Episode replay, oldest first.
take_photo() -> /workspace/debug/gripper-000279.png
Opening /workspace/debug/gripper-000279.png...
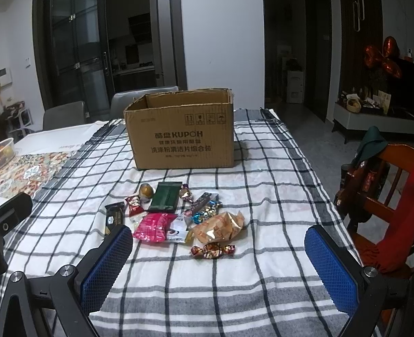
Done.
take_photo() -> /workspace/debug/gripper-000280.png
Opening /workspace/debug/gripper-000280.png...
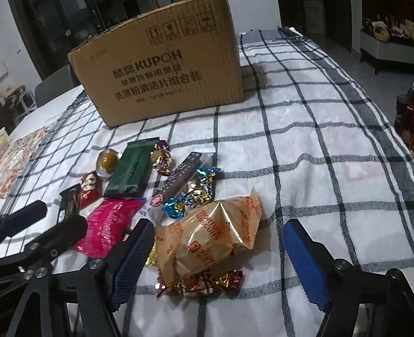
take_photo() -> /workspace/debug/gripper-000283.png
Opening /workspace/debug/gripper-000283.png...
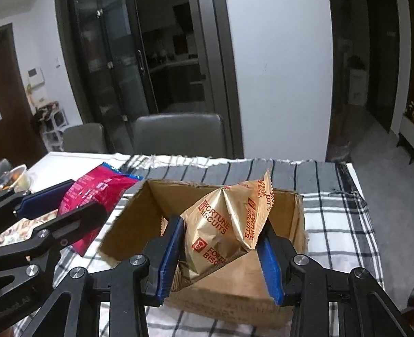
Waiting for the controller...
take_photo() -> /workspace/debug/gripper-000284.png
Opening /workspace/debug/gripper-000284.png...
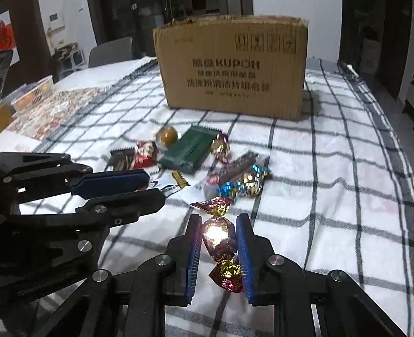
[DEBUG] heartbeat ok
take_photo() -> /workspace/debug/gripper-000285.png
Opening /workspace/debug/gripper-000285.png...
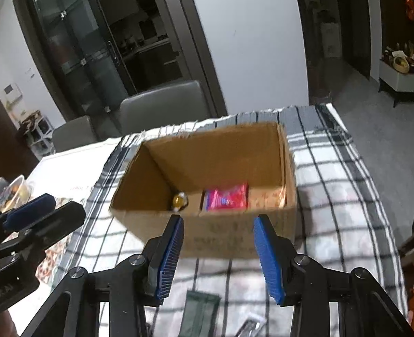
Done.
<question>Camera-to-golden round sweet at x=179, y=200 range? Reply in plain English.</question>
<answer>The distance from the camera to the golden round sweet at x=179, y=200 is 41 centimetres.</answer>
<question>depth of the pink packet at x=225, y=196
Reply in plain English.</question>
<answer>As far as I can tell, the pink packet at x=225, y=196 is 38 centimetres from the camera.</answer>
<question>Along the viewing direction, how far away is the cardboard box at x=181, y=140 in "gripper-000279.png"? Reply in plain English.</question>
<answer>Looking through the camera, the cardboard box at x=181, y=140 in "gripper-000279.png" is about 44 centimetres away.</answer>
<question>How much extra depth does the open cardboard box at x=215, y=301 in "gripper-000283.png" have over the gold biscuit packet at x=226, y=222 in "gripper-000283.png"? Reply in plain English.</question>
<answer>The depth gap between the gold biscuit packet at x=226, y=222 in "gripper-000283.png" and the farther open cardboard box at x=215, y=301 in "gripper-000283.png" is 7 centimetres.</answer>
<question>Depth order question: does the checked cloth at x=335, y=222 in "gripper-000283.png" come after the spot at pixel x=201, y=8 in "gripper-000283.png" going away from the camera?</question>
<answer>no</answer>
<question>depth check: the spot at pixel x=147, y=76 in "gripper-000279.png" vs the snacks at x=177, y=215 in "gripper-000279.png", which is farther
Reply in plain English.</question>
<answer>Comparing how far the spot at pixel x=147, y=76 in "gripper-000279.png" and the snacks at x=177, y=215 in "gripper-000279.png" are from the camera, the farther is the spot at pixel x=147, y=76 in "gripper-000279.png".</answer>
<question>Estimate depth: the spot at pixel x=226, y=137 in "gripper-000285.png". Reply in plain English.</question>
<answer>The spot at pixel x=226, y=137 in "gripper-000285.png" has a depth from the camera of 32 centimetres.</answer>
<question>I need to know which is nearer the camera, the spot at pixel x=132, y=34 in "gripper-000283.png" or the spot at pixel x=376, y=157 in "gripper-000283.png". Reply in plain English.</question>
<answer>Between the spot at pixel x=132, y=34 in "gripper-000283.png" and the spot at pixel x=376, y=157 in "gripper-000283.png", the one closer to the camera is the spot at pixel x=132, y=34 in "gripper-000283.png".</answer>
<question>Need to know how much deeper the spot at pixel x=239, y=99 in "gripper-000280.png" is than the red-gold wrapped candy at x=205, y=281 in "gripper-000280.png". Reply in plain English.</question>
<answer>The camera's distance to the spot at pixel x=239, y=99 in "gripper-000280.png" is greater than its distance to the red-gold wrapped candy at x=205, y=281 in "gripper-000280.png" by 15 centimetres.</answer>
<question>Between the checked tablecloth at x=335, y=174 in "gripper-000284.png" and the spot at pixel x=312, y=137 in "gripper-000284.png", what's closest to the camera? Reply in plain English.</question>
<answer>Of the spot at pixel x=312, y=137 in "gripper-000284.png" and the checked tablecloth at x=335, y=174 in "gripper-000284.png", the one nearer the lens is the checked tablecloth at x=335, y=174 in "gripper-000284.png".</answer>
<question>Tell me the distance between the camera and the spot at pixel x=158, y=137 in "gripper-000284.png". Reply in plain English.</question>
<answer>The scene depth at the spot at pixel x=158, y=137 in "gripper-000284.png" is 29 centimetres.</answer>
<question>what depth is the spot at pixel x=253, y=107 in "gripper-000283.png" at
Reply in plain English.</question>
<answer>The depth of the spot at pixel x=253, y=107 in "gripper-000283.png" is 128 centimetres.</answer>
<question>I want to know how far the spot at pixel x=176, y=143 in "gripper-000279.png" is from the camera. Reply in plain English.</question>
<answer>The z-distance from the camera to the spot at pixel x=176, y=143 in "gripper-000279.png" is 45 centimetres.</answer>
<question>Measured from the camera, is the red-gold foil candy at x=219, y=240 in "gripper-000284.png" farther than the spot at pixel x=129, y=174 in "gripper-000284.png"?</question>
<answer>no</answer>
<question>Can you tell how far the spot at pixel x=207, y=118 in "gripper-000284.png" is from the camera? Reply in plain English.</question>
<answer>The spot at pixel x=207, y=118 in "gripper-000284.png" lies at roughly 34 centimetres from the camera.</answer>
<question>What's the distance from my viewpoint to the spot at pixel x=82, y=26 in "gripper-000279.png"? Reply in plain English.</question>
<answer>The depth of the spot at pixel x=82, y=26 in "gripper-000279.png" is 134 centimetres.</answer>
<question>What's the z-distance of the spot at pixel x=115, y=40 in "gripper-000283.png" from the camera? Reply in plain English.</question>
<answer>As far as I can tell, the spot at pixel x=115, y=40 in "gripper-000283.png" is 136 centimetres from the camera.</answer>
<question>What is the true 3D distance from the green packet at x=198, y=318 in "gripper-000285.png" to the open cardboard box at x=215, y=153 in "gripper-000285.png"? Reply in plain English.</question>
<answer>The real-world distance between the green packet at x=198, y=318 in "gripper-000285.png" and the open cardboard box at x=215, y=153 in "gripper-000285.png" is approximately 26 centimetres.</answer>
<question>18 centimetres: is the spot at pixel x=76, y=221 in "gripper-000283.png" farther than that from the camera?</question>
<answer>no</answer>
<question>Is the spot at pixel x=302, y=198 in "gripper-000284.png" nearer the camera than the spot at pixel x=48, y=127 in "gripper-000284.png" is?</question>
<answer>yes</answer>
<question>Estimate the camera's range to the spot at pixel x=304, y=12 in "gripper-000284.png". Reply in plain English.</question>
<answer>The depth of the spot at pixel x=304, y=12 in "gripper-000284.png" is 95 centimetres.</answer>
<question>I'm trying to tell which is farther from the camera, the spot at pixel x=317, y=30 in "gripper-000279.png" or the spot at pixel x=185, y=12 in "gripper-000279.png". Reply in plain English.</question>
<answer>Of the spot at pixel x=317, y=30 in "gripper-000279.png" and the spot at pixel x=185, y=12 in "gripper-000279.png", the one farther from the camera is the spot at pixel x=317, y=30 in "gripper-000279.png".</answer>
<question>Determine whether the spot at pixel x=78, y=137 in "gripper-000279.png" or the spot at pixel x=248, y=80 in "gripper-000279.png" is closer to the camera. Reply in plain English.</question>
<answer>Between the spot at pixel x=78, y=137 in "gripper-000279.png" and the spot at pixel x=248, y=80 in "gripper-000279.png", the one that comes first in depth is the spot at pixel x=78, y=137 in "gripper-000279.png".</answer>
